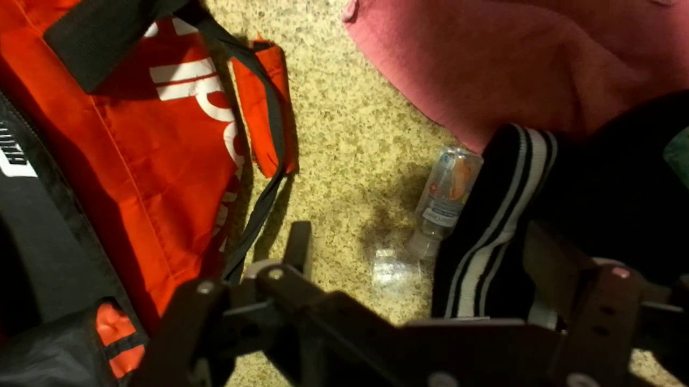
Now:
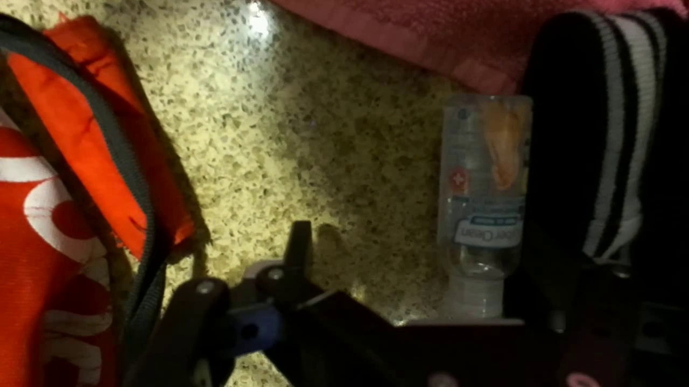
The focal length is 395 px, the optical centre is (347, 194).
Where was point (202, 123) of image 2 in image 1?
[313, 112]
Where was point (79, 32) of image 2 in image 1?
[271, 55]
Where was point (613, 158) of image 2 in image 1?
[506, 203]
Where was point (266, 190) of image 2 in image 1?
[335, 157]
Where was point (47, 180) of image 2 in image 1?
[232, 122]
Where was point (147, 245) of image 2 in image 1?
[276, 173]
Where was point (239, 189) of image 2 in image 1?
[321, 152]
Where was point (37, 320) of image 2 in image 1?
[222, 191]
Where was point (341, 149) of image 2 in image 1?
[381, 149]
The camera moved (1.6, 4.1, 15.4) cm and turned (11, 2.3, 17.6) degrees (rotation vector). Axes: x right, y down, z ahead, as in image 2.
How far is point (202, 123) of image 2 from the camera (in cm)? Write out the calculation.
In image 1: (313, 112)
Lens distortion: small
Corrected for the turn = (313, 112) rotated by (-11, -2.3, -17.6) degrees = (286, 204)
Parallax in x = 286 − 202 = 84 px
Pixels from centre = 286 − 347 = -61 px
Depth = (focal length × move right − pixels from centre × move ahead) / parallax = (395 × 1.6 − (-61) × 15.4) / 84 = (632 − (-939.4)) / 84 = 1571.4 / 84 = 18.7 cm
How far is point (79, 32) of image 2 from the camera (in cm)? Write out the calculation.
In image 1: (271, 55)
Lens distortion: small
Corrected for the turn = (271, 55) rotated by (-11, -2.3, -17.6) degrees = (232, 164)
Parallax in x = 232 − 79 = 153 px
Pixels from centre = 232 − 347 = -115 px
Depth = (focal length × move right − pixels from centre × move ahead) / parallax = (395 × 1.6 − (-115) × 15.4) / 153 = (632 − (-1771)) / 153 = 2403 / 153 = 15.7 cm
